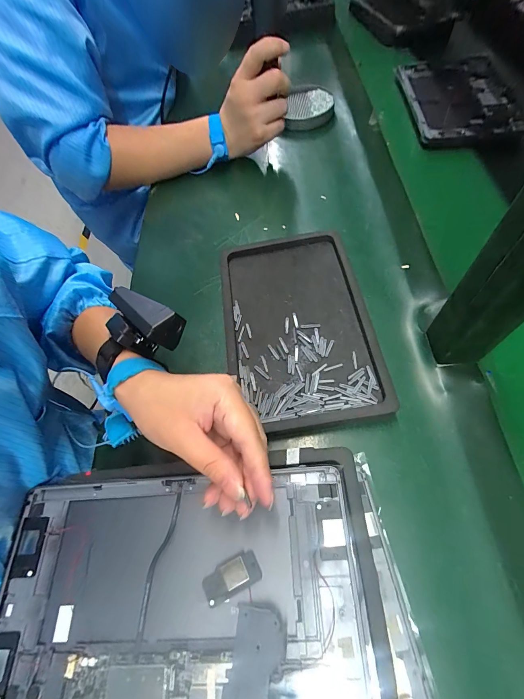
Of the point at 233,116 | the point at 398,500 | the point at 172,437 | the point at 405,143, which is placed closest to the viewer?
the point at 172,437

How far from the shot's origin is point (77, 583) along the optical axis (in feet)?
0.744

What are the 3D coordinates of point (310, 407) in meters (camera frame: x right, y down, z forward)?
(0.048, 0.057, 0.295)

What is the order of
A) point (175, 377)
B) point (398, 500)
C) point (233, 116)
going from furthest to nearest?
point (233, 116)
point (398, 500)
point (175, 377)

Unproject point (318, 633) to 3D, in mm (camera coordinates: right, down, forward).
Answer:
(37, 184, 191)

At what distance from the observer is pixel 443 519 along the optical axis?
246 millimetres

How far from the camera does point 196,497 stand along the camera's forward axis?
244 millimetres

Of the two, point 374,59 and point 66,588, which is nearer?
point 66,588

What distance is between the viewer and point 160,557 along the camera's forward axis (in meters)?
0.227

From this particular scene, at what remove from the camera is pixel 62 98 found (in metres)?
0.431

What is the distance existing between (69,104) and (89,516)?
0.506 metres

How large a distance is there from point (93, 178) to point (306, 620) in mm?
597

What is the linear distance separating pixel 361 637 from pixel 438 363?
0.236 metres

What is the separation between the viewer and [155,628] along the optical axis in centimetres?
20.4

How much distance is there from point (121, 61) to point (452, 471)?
69.5 centimetres

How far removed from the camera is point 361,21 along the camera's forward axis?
0.722 meters

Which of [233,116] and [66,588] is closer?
[66,588]

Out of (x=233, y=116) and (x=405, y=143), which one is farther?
(x=405, y=143)

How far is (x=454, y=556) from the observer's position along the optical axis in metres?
0.232

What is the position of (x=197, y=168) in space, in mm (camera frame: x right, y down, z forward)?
(-100, -285, 515)

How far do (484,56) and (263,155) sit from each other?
46.2 centimetres

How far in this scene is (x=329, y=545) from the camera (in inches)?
8.36

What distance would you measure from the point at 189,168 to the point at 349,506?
53.0 centimetres
